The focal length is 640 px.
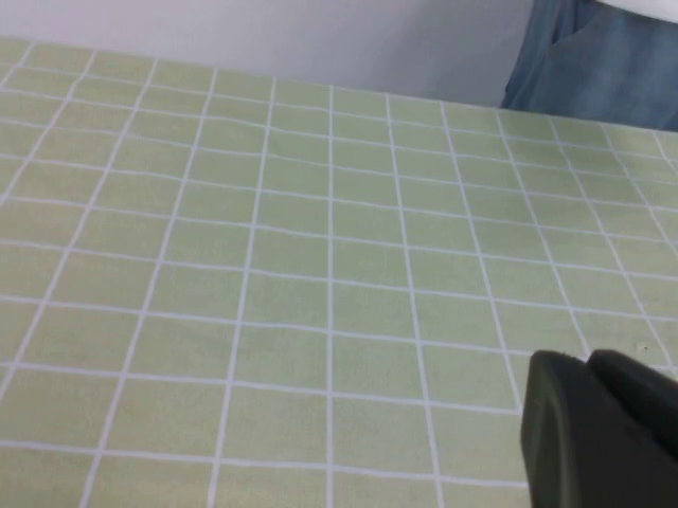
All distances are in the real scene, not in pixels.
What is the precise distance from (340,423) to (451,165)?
0.801 ft

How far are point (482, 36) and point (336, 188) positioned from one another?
1.278 ft

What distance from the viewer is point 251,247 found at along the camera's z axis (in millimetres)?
369

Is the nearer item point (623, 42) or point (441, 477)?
point (441, 477)

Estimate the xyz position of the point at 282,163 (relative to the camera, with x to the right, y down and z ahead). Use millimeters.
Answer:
(-36, -71, 436)

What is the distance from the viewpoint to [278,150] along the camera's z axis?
447 millimetres

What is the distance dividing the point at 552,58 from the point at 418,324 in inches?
16.43

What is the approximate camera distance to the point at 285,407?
0.293 m

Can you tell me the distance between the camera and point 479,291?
1.227 feet

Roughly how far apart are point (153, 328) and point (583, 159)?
14.25 inches

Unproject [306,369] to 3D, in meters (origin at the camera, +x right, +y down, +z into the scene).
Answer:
(-0.014, 0.049, 0.311)

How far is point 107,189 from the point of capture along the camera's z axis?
1.265ft

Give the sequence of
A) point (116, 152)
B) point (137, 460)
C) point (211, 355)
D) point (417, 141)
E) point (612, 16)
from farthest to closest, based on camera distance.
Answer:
1. point (612, 16)
2. point (417, 141)
3. point (116, 152)
4. point (211, 355)
5. point (137, 460)

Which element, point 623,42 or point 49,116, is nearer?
point 49,116

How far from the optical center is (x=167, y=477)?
0.852ft

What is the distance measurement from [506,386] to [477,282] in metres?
0.075

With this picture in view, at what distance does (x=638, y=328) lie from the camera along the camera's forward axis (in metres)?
0.373

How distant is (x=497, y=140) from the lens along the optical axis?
1.666 feet

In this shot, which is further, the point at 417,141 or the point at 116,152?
the point at 417,141

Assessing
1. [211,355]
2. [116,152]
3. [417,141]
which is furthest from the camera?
[417,141]

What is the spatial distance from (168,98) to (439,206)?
0.697ft

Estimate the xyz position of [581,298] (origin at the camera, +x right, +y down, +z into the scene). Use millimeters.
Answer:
(146, 18, 384)

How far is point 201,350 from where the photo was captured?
1.013 ft
